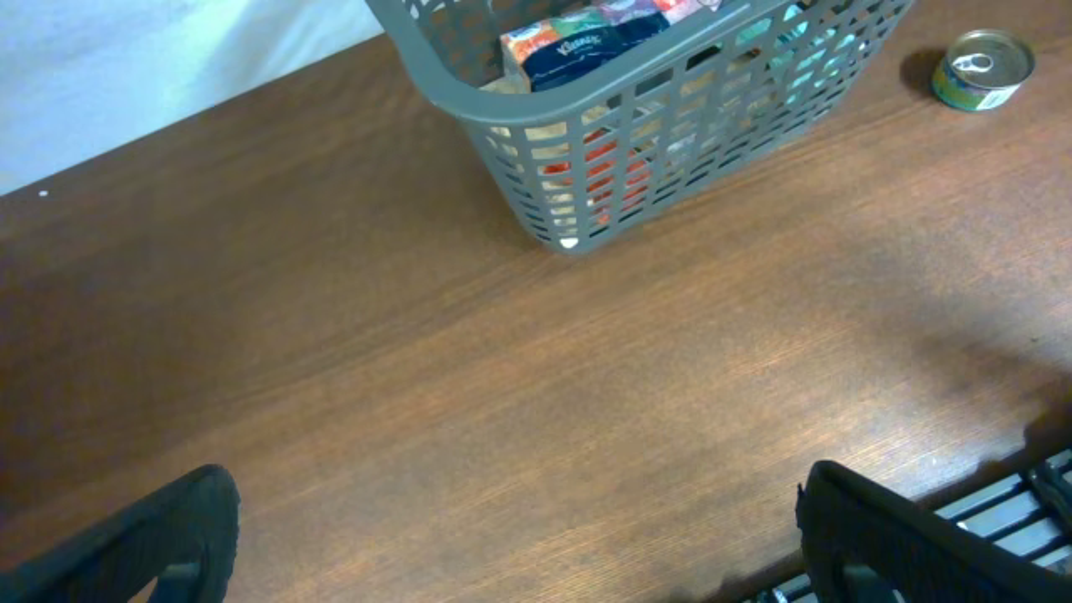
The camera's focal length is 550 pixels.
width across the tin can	7.4 centimeters.
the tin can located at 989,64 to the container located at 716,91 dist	38.0 centimeters.
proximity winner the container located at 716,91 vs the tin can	The container.
